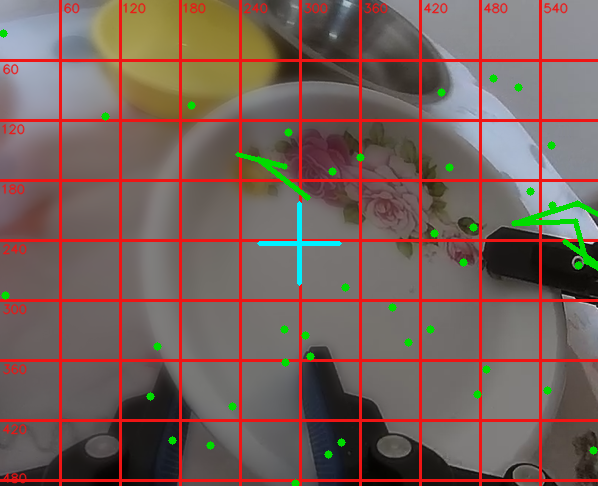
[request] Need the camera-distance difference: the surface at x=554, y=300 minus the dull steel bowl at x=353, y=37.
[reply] Something like -223 mm.
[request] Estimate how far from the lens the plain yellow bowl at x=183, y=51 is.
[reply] 302 mm from the camera.
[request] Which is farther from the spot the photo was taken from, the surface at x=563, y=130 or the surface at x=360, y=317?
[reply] The surface at x=563, y=130 sits farther back.
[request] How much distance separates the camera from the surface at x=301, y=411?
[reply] It's about 125 mm away.
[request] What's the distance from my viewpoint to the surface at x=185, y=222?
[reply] 127 mm from the camera.
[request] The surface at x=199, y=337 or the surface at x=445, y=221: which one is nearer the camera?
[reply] The surface at x=199, y=337 is nearer.
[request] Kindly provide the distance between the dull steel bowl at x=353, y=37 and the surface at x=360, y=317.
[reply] Roughly 316 mm.
